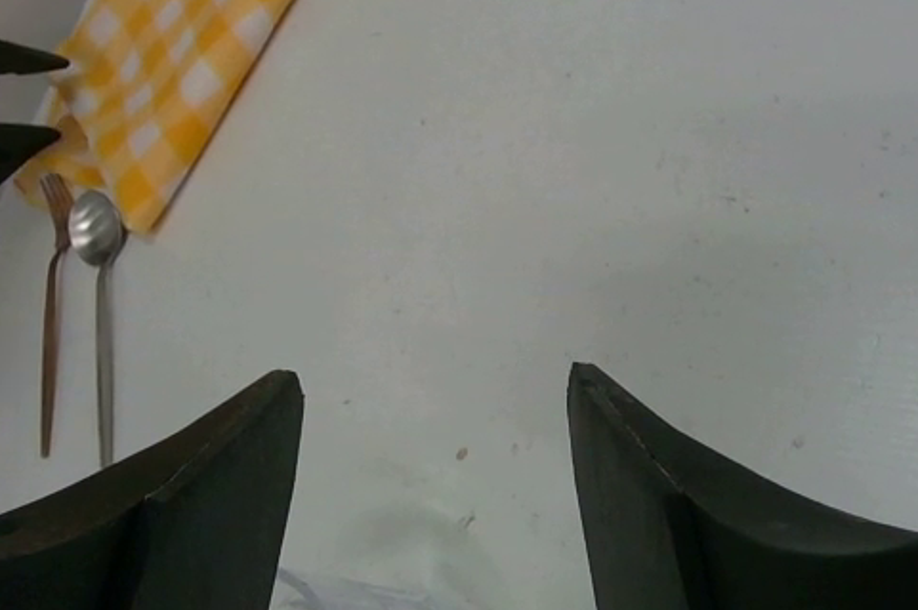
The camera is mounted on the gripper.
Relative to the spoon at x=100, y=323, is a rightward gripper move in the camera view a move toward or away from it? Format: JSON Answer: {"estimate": "away from"}
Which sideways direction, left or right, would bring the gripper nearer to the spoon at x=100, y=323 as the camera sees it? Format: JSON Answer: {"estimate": "left"}
